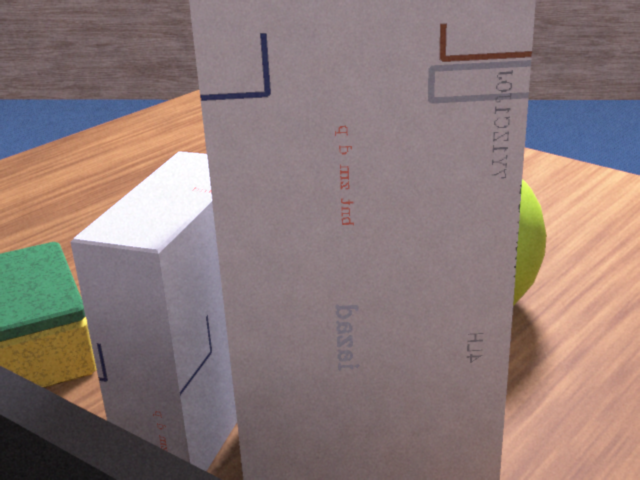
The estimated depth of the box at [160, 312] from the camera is 24.0 cm.
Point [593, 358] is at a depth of 32.4 cm.
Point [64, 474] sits 18.5 cm from the camera.
